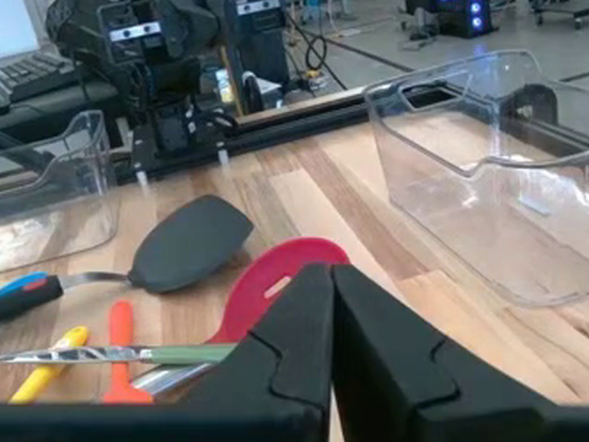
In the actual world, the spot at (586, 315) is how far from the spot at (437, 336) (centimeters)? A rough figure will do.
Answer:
34
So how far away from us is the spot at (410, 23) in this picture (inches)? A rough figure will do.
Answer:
196
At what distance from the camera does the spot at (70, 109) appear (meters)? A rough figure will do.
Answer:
0.98
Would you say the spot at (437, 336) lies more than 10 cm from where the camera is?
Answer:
no
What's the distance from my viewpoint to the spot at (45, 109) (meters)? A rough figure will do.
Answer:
0.97
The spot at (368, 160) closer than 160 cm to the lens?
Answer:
yes
